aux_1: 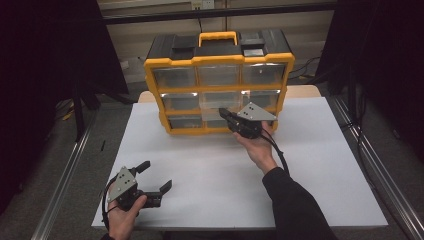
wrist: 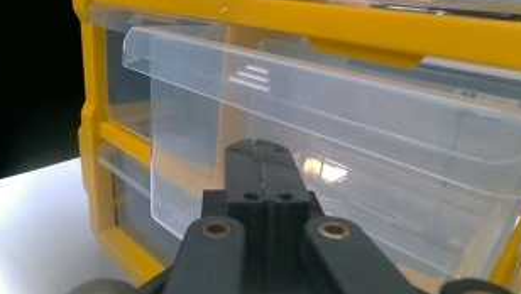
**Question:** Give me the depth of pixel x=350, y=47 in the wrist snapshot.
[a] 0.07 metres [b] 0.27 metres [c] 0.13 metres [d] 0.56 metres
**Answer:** [c]

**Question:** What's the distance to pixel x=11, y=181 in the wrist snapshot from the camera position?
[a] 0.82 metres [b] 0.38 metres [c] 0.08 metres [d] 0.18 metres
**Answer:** [b]

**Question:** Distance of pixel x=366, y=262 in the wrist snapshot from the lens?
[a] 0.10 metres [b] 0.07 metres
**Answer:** [b]

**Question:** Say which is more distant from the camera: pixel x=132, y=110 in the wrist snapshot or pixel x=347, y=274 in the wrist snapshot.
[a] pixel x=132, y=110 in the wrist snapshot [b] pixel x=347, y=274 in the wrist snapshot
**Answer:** [a]

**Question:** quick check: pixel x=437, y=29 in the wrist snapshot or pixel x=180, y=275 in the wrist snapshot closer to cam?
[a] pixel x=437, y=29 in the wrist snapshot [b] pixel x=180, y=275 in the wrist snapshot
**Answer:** [b]

